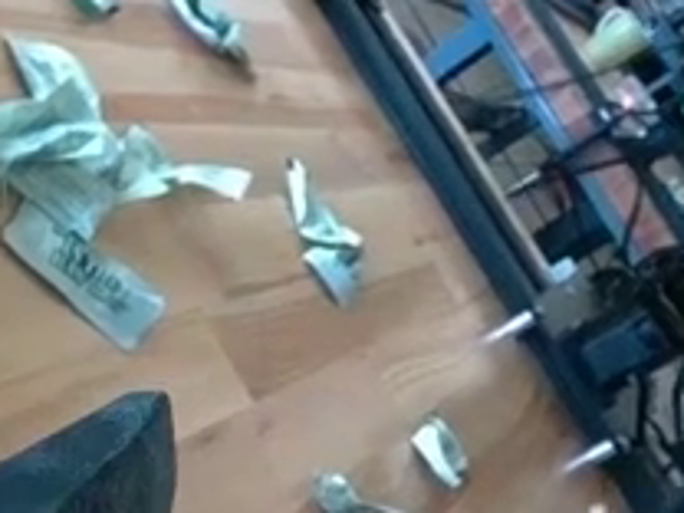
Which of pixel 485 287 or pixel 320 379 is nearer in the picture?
pixel 320 379

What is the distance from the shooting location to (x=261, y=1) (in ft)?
2.313

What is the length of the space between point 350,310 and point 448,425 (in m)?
0.084

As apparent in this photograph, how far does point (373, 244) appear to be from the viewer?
63.7 centimetres

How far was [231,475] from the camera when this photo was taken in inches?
15.43

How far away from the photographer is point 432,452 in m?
0.526

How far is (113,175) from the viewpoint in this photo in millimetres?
421

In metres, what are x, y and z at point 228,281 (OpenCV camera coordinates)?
(-0.049, 0.011, 0.468)

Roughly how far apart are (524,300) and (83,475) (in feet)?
2.325

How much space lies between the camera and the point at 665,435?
2.502 feet

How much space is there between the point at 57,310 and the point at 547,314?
474mm

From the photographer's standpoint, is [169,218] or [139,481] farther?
[169,218]

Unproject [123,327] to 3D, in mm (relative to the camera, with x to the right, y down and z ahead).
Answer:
(-77, 25, 383)

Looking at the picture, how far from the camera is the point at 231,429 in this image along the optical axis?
0.408 metres

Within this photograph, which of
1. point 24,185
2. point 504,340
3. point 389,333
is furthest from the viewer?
point 504,340

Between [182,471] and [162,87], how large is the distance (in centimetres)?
22.1

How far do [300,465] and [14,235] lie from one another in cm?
14.9

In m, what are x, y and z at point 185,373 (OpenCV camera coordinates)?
(-0.058, 0.044, 0.404)

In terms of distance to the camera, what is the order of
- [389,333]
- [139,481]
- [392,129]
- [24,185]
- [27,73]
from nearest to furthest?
[139,481], [24,185], [27,73], [389,333], [392,129]

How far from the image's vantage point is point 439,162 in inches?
31.49

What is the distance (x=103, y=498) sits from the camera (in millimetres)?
87

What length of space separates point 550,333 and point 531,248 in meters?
0.099

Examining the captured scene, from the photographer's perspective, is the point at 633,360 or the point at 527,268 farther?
the point at 527,268
